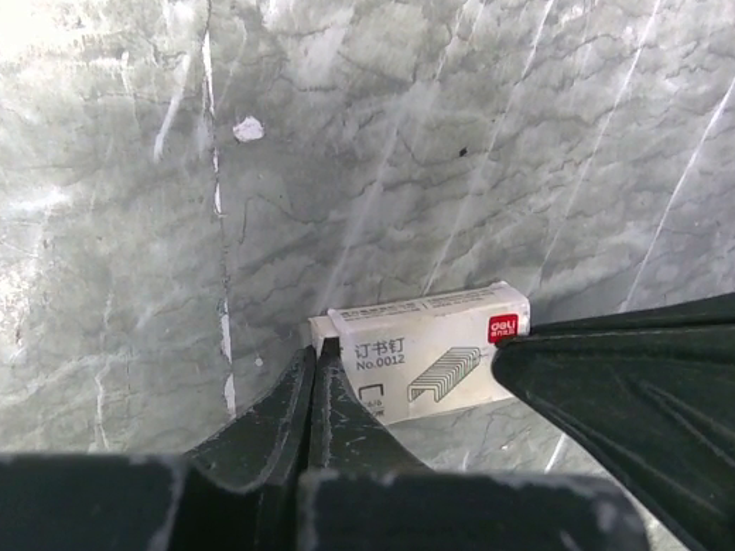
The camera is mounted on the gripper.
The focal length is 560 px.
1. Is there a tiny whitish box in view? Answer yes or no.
yes
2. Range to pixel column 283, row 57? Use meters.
0.132
